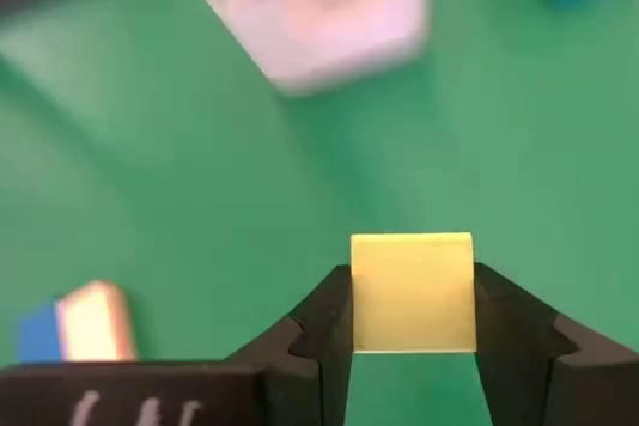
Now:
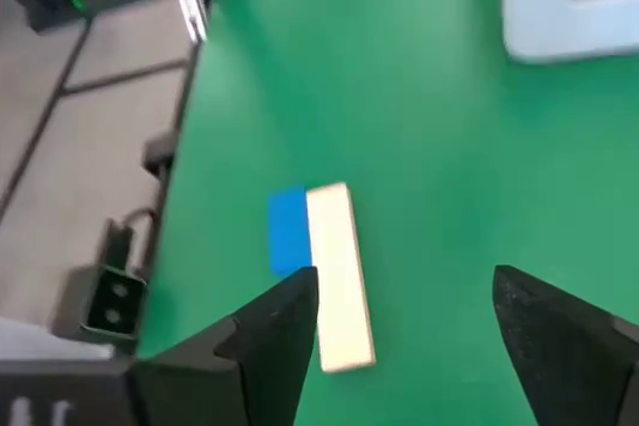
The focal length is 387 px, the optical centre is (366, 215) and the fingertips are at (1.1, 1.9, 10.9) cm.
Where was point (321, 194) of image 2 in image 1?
[81, 303]
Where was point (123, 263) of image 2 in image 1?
out of view
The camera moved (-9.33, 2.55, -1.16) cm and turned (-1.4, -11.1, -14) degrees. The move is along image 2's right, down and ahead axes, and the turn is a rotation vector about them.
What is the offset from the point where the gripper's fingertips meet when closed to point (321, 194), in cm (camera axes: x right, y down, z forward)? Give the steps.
Match in image 1: (81, 303)
Lens distortion: small
Corrected for the turn = (81, 303) rotated by (1.4, 11.1, 14) degrees = (174, 229)
Disparity in x = 174 - 321 = -147 px
Pixels from centre = 174 - 366 = -192 px
Depth = (focal length * move right - pixels from centre * move ahead) / disparity = (387 * (-9.33) - (-192) * (-1.16)) / (-147) = (-3610.71 - 222.72) / (-147) = -3833.43 / (-147) = 26.1 cm
Right of the camera = (x - centre x) * depth / focal length = (321 - 366) * 26.1 / 387 = -3.0 cm
Down from the camera = (y - centre y) * depth / focal length = (194 - 215) * 26.1 / 387 = -1.4 cm
From the fingertips = (right, down, depth) - fingertips = (-3.0, -1.4, 26.1) - (1.1, 1.9, 10.9) = (-4.1, -3.3, 15.2) cm
Between the fingers? no
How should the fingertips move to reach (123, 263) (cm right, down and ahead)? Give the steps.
Match in image 1: out of view, so can't triangulate
Depth by eye: about 27.4 cm
Right of the camera: about -17.4 cm
Down from the camera: about 3.5 cm
From the fingertips = (right, down, depth) - fingertips = (-17.4, 3.5, 27.4) - (1.1, 1.9, 10.9) = (-18.5, 1.6, 16.5) cm
Between the fingers? no
